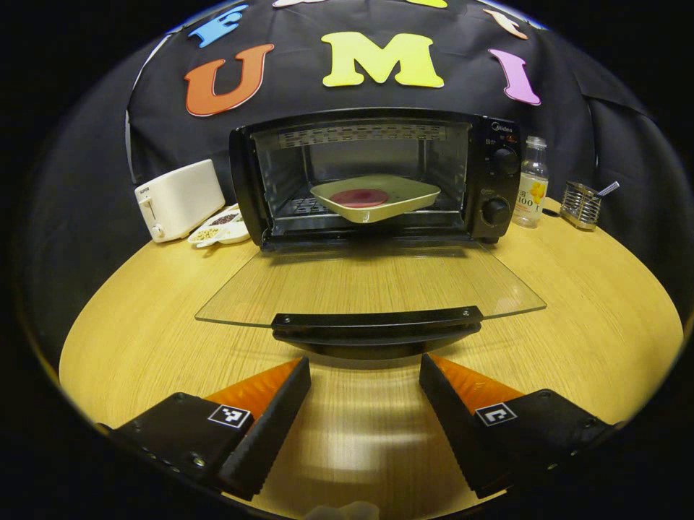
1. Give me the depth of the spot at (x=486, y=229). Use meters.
0.238 m
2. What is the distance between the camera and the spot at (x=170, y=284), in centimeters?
26.4 cm
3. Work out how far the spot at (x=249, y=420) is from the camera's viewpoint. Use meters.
0.065 m
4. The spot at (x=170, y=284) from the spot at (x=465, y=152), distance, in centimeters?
42.5 cm
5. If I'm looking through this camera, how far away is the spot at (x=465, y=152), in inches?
7.8 in
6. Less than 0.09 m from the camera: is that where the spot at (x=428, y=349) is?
No
